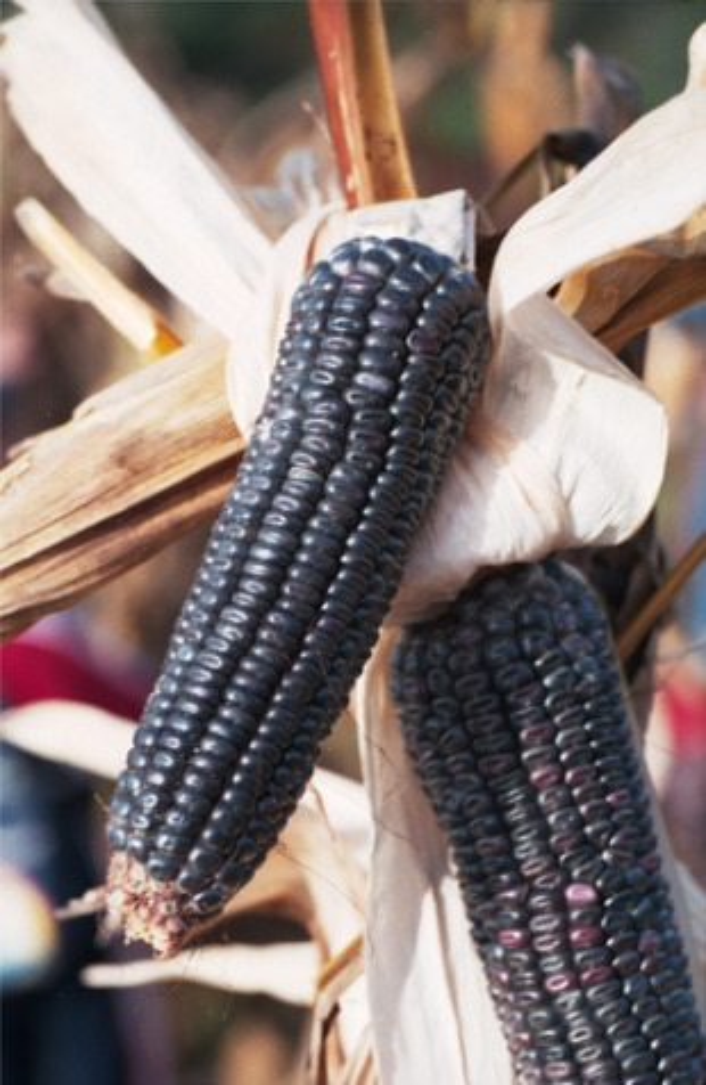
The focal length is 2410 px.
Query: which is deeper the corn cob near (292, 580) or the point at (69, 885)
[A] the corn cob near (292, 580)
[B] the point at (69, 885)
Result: B
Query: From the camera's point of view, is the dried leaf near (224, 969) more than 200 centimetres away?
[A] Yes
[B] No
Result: B
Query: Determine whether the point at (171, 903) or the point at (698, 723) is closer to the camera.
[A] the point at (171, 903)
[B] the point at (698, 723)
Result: A
